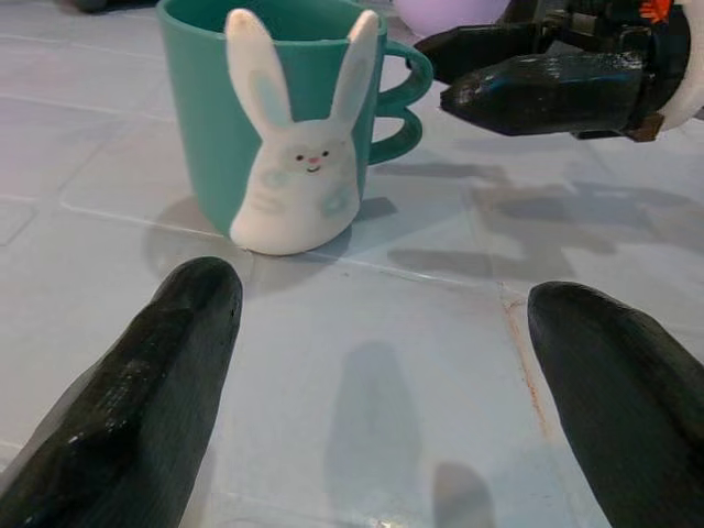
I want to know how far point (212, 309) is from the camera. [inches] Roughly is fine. about 3in
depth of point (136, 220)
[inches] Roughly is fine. about 8in
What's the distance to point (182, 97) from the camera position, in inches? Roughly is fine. about 6in
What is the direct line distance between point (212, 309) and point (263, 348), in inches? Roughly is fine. about 3in
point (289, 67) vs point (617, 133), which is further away point (617, 133)
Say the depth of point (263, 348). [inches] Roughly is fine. about 6in
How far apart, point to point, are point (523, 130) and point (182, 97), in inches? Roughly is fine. about 5in
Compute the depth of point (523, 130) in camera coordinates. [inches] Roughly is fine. about 6in
